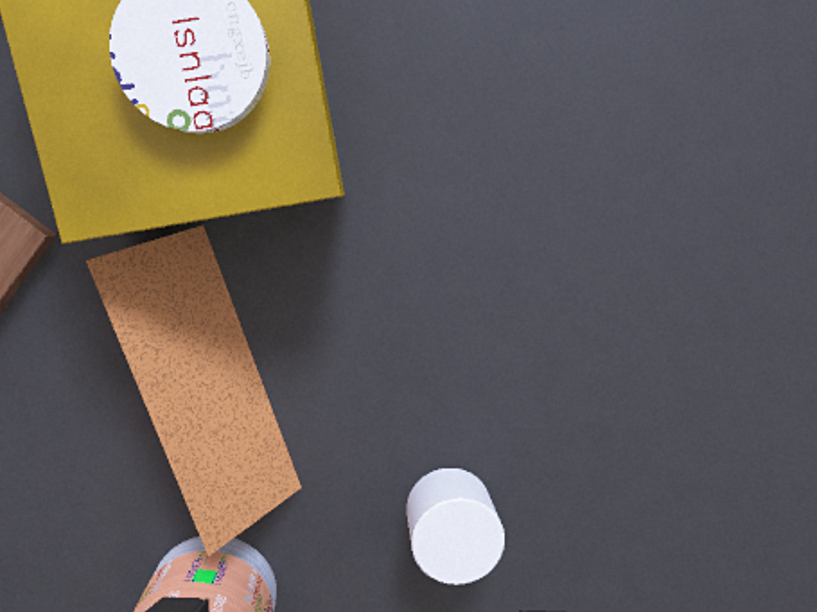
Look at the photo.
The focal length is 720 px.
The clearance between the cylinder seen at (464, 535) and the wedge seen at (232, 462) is 48 mm.
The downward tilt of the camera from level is 80 degrees.
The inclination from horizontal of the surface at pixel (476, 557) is 0 degrees.
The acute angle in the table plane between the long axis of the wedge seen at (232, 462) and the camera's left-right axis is 73 degrees.
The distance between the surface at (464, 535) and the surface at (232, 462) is 101 mm.
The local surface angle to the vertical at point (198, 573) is 0 degrees.
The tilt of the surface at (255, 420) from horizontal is 49 degrees.
